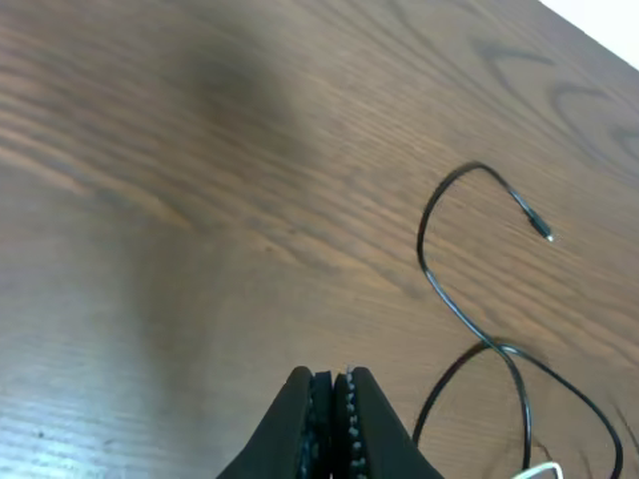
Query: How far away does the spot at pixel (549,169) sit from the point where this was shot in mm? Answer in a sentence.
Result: From where the picture was taken, the spot at pixel (549,169) is about 415 millimeters away.
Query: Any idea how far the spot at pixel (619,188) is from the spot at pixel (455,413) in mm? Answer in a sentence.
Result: The vector from the spot at pixel (619,188) to the spot at pixel (455,413) has a length of 315 millimeters.
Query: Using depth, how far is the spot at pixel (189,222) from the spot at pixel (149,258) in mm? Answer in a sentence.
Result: The spot at pixel (189,222) and the spot at pixel (149,258) are 33 millimeters apart.
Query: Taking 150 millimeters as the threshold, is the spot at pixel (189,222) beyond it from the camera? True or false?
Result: True.
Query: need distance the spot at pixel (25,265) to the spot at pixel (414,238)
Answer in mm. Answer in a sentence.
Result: As the crow flies, the spot at pixel (25,265) to the spot at pixel (414,238) is 257 millimeters.
